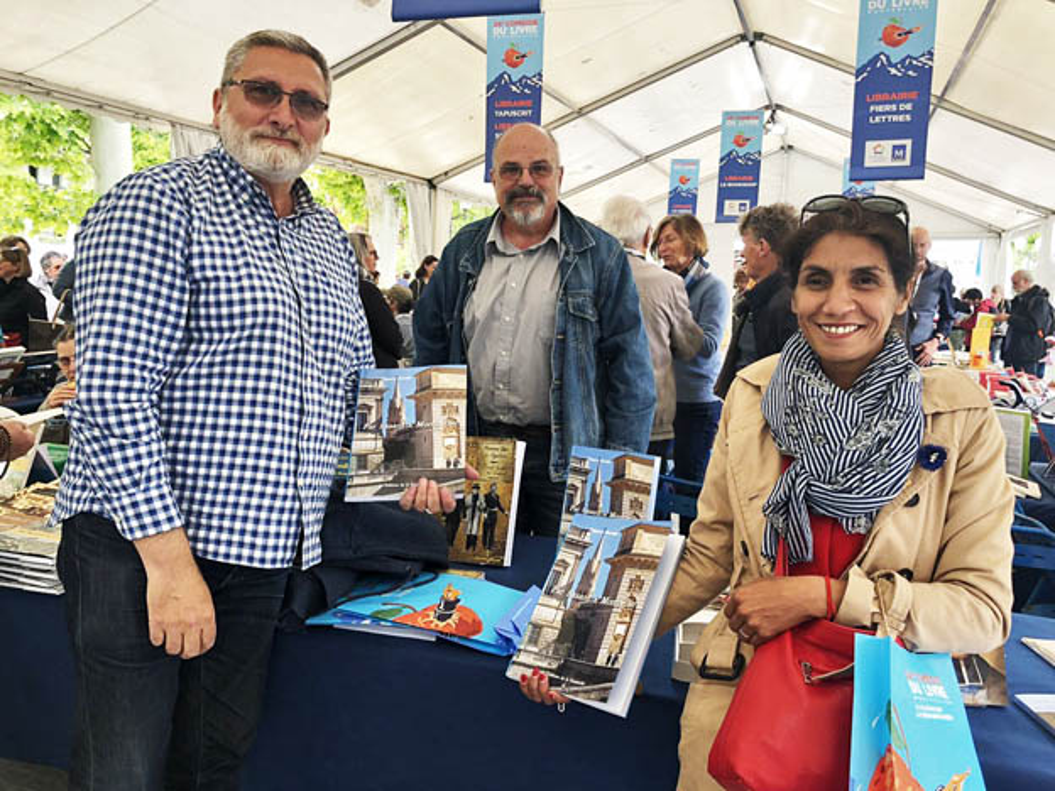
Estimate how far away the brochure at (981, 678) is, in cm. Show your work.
Endpoints: (999, 648), (999, 707)
True size ≈ 10.7 cm
Size in the image = 707 - 648 = 59 px
Focal length ≈ 720 px
Depth = focal length × true size / size in the image = 720 × 10.7 / 59 = 130.6 cm
